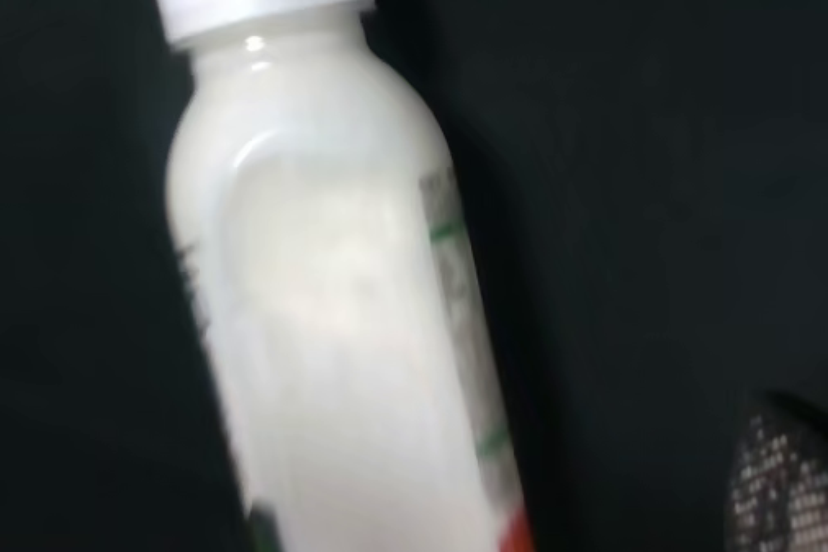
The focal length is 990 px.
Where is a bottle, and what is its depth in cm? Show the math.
Position in the image: (331, 290)
Endpoints: (191, 297), (467, 235)
Size in the image = sqrt((467 - 191)**2 + (297 - 235)**2) = 283 px
Actual size ~ 4.9 cm
Depth = focal length * actual size / size in the image = 990 * 4.9 / 283 = 17.1 cm
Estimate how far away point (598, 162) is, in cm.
20.1
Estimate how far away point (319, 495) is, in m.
0.170
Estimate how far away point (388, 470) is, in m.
0.168
